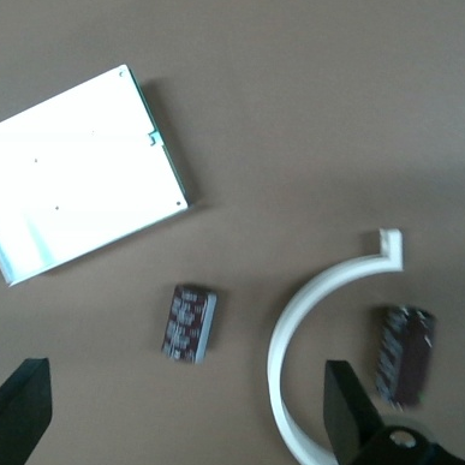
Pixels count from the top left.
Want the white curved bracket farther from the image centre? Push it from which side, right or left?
left
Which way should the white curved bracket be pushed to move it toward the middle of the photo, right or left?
left
